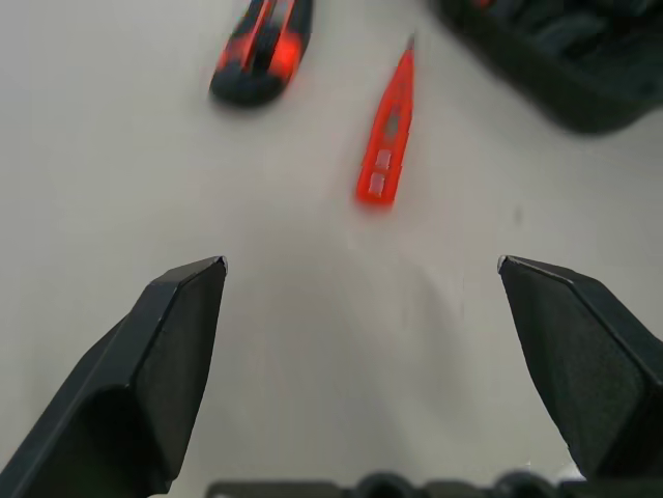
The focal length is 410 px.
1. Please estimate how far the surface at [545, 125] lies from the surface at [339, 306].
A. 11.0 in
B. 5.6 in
B.
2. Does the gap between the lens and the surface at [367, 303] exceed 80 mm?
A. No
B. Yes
B.
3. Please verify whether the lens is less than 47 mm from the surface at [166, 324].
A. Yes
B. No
B.
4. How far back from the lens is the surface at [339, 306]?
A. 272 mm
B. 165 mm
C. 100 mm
B.
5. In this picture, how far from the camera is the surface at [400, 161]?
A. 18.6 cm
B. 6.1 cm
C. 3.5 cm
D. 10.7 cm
A.
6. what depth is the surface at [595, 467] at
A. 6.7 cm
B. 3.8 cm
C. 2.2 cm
A.
